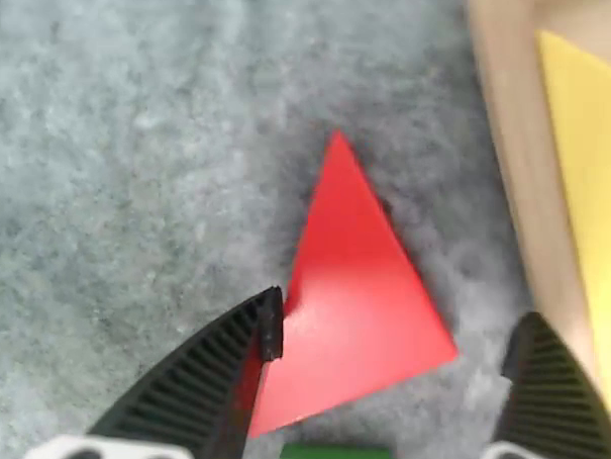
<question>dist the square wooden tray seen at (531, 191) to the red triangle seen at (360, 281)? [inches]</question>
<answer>The segment joining the square wooden tray seen at (531, 191) and the red triangle seen at (360, 281) has a length of 1.8 in.</answer>
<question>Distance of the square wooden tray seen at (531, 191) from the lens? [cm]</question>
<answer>Measured from the camera, the square wooden tray seen at (531, 191) is 10.6 cm away.</answer>
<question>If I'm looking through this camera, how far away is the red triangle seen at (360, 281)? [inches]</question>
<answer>The red triangle seen at (360, 281) appears at a camera distance of 4.6 in.</answer>
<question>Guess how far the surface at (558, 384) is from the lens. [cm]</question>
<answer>Measured from the camera, the surface at (558, 384) is 9.0 cm away.</answer>
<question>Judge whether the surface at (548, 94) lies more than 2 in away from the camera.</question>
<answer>Yes.</answer>
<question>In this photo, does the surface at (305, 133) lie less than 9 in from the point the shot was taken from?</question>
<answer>Yes.</answer>
